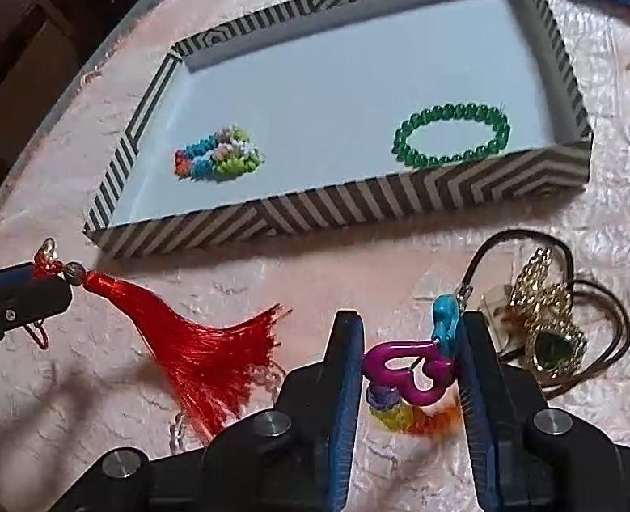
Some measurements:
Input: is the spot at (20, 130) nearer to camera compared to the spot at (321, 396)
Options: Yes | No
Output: No
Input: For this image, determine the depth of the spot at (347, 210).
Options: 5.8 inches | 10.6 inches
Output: 10.6 inches
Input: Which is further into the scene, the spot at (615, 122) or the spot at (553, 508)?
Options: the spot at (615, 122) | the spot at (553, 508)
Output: the spot at (615, 122)
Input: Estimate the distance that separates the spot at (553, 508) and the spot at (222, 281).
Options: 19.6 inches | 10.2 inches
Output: 10.2 inches
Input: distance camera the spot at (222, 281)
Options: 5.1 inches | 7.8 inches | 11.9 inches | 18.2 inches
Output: 11.9 inches
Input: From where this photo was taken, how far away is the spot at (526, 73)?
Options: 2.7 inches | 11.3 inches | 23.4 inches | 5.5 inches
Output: 11.3 inches
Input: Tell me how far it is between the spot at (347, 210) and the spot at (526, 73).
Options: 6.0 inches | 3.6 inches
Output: 6.0 inches
